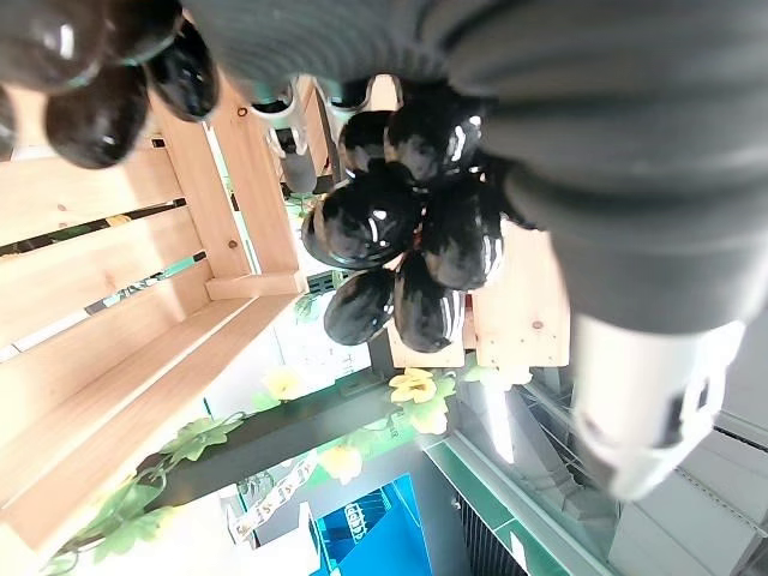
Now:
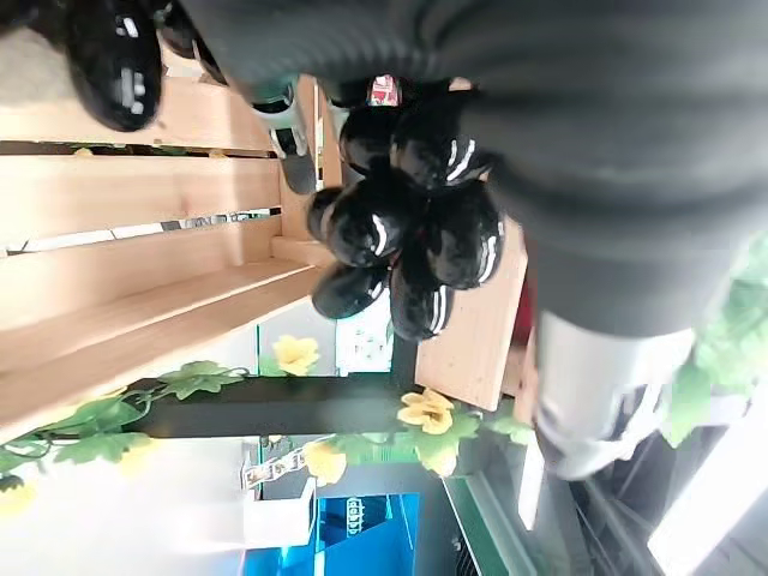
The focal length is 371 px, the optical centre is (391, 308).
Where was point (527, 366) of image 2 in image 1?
[478, 321]
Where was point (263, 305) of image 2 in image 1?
[229, 348]
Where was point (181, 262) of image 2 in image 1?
[125, 335]
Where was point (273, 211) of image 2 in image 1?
[197, 257]
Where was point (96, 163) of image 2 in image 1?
[10, 267]
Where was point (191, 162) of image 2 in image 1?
[102, 235]
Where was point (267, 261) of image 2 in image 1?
[208, 306]
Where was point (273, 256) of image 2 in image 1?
[212, 300]
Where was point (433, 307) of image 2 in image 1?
moved
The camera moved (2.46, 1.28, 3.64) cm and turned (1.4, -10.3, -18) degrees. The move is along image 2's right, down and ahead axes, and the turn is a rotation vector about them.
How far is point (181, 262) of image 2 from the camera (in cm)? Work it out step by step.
In image 1: (125, 335)
Lens distortion: small
Corrected for the turn = (125, 335) rotated by (-1.4, 10.3, 18) degrees = (217, 275)
Parallax in x = 217 − 181 = 36 px
Pixels from centre = 217 − 391 = -174 px
Depth = (focal length × move right − pixels from centre × move ahead) ÷ parallax = (371 × 2.46 − (-174) × 3.64) ÷ 36 = (912.66 − (-633.36)) ÷ 36 = 1546.02 ÷ 36 = 42.9 cm
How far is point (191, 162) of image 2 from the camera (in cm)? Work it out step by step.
In image 1: (102, 235)
Lens distortion: small
Corrected for the turn = (102, 235) rotated by (-1.4, 10.3, 18) degrees = (227, 185)
Parallax in x = 227 − 191 = 36 px
Pixels from centre = 227 − 391 = -164 px
Depth = (focal length × move right − pixels from centre × move ahead) ÷ parallax = (371 × 2.46 − (-164) × 3.64) ÷ 36 = (912.66 − (-596.96)) ÷ 36 = 1509.62 ÷ 36 = 41.9 cm
